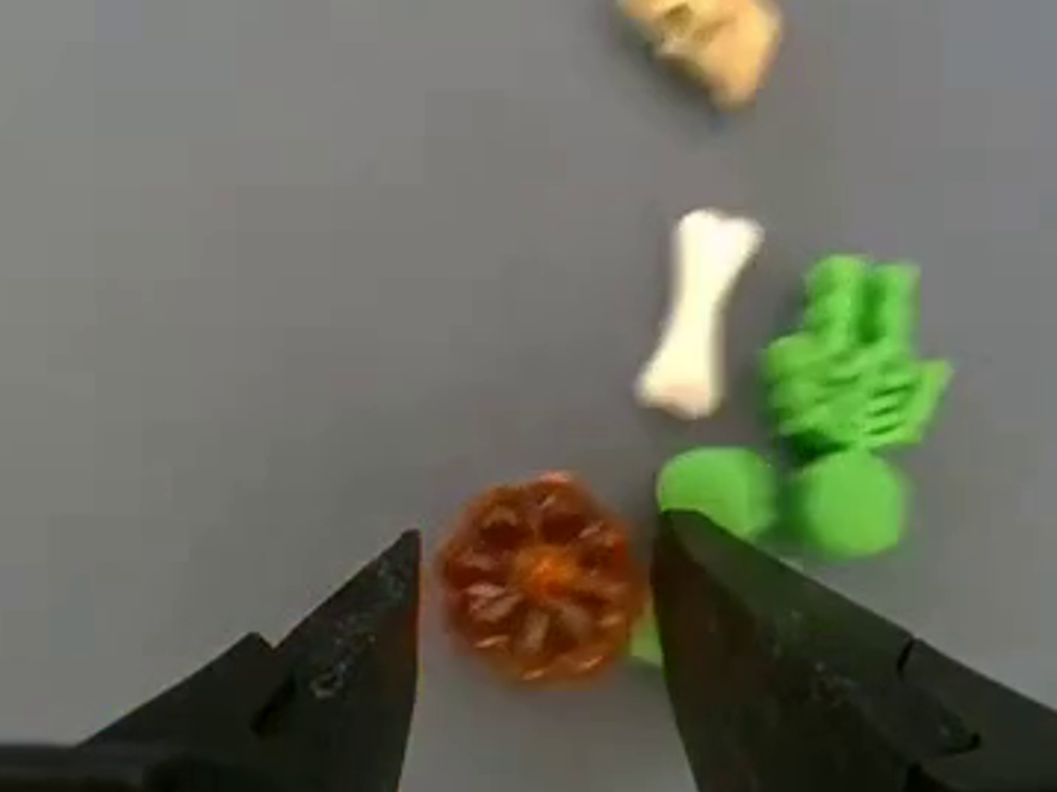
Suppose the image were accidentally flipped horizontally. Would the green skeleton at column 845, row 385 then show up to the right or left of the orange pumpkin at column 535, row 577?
Left
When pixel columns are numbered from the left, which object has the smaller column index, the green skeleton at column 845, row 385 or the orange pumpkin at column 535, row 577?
The orange pumpkin
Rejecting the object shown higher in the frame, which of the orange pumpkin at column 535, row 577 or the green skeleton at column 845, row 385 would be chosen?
The orange pumpkin
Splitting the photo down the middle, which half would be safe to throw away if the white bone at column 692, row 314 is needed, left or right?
Left
